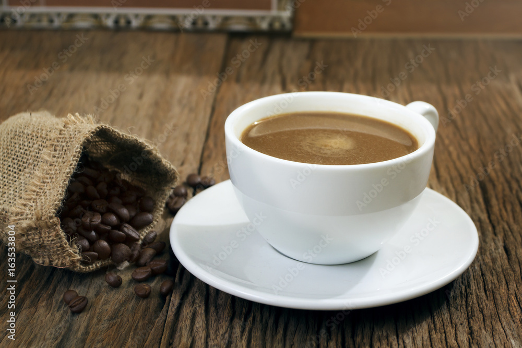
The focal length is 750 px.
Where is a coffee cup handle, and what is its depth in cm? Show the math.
Location: (426, 112)
Opposite edges: (413, 102), (438, 121)
Span in pixels = √((438 − 413)² + (121 − 102)²) = 31 px
Actual span ≈ 1.7 cm
Distance = focal length × actual span ÷ span in pixels = 750 × 1.7 ÷ 31 = 41.1 cm
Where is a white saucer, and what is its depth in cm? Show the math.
Location: (320, 283)
Opposite edges: (174, 251), (471, 262)
Span in pixels = √((471 − 174)² + (262 − 251)²) = 297 px
Actual span ≈ 14.3 cm
Distance = focal length × actual span ÷ span in pixels = 750 × 14.3 ÷ 297 = 36.1 cm
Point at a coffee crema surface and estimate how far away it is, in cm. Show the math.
Location: (329, 138)
Opposite edges: (241, 135), (417, 143)
Span in pixels = √((417 − 241)² + (143 − 135)²) = 176 px
Actual span ≈ 9.0 cm
Distance = focal length × actual span ÷ span in pixels = 750 × 9.0 ÷ 176 = 38.4 cm
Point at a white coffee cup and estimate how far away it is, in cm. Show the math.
Location: (330, 190)
Opposite edges: (234, 189), (428, 173)
Span in pixels = √((428 − 234)² + (189 − 173)²) = 195 px
Actual span ≈ 9.1 cm
Distance = focal length × actual span ÷ span in pixels = 750 × 9.1 ÷ 195 = 35.0 cm
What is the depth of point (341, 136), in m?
0.388
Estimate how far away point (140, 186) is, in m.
0.435
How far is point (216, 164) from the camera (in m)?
0.508
